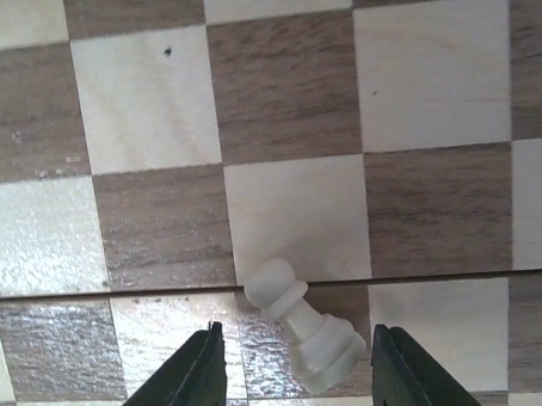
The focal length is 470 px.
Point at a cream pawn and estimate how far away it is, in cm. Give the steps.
Position in the image: (306, 325)
Opposite edges: (255, 270), (345, 376)
Size in the image = √((345 − 255)² + (376 − 270)²) = 139 px
Real size ≈ 2.9 cm
Depth = focal length × real size / size in the image = 470 × 2.9 / 139 = 9.8 cm
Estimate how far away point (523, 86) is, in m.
0.09
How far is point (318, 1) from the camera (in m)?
0.10
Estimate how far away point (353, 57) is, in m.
0.10
